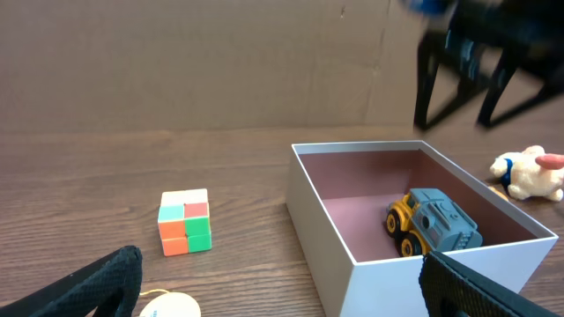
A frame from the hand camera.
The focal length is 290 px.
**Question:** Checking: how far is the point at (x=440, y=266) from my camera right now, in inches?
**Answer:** about 3.3 inches

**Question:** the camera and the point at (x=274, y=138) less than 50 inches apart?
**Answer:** yes

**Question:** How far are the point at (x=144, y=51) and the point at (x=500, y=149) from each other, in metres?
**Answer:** about 0.748 metres

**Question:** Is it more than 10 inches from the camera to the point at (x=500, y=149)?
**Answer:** yes

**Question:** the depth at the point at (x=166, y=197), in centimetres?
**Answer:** about 31.1 centimetres

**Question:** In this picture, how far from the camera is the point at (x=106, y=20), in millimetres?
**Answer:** about 469 millimetres

